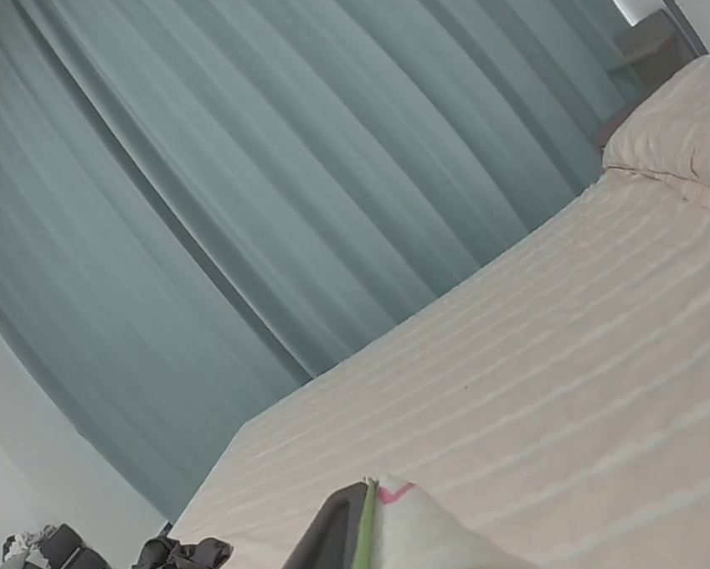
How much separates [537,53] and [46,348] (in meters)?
2.763

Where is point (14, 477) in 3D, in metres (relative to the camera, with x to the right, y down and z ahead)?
(-1.884, 1.080, 1.924)

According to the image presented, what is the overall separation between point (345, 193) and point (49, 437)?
86.93 inches

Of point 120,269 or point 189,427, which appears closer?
point 120,269

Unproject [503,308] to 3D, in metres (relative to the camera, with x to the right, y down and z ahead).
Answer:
(0.312, 0.052, 0.882)

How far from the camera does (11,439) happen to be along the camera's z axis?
1.953 m

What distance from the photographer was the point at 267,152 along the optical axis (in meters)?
1.519

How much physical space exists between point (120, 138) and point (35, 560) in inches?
83.22

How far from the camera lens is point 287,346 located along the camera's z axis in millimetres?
1766

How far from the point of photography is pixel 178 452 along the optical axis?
2174 millimetres

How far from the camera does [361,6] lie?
1.294m

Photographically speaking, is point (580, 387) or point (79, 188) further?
point (79, 188)

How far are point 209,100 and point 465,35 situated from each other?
0.943m

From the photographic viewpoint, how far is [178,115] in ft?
5.037

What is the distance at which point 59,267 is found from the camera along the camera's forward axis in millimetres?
1929

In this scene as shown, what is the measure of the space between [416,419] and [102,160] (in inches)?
66.76

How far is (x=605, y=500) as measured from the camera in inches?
13.64

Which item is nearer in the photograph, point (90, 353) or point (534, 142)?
point (534, 142)

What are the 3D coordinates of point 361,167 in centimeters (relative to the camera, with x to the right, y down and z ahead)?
(2.1, -40.6, 147.5)

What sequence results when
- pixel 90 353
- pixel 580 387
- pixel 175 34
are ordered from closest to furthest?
1. pixel 580 387
2. pixel 175 34
3. pixel 90 353

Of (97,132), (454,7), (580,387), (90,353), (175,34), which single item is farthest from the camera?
(90,353)

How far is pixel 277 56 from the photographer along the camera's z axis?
1.399 m

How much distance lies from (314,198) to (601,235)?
1.010 m
